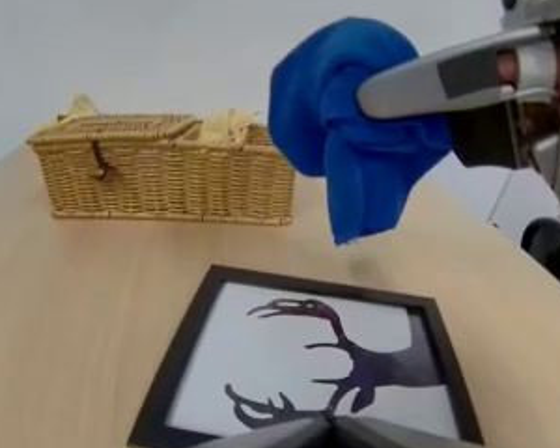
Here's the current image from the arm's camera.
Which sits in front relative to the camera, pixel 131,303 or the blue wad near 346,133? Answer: blue wad near 346,133
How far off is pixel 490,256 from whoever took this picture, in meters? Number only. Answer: 0.331
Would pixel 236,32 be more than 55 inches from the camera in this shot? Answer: no
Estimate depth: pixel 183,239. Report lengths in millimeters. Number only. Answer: 292
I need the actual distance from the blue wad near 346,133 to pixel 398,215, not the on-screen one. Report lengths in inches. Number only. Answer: 2.4
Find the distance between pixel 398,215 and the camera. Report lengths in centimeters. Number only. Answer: 17.7
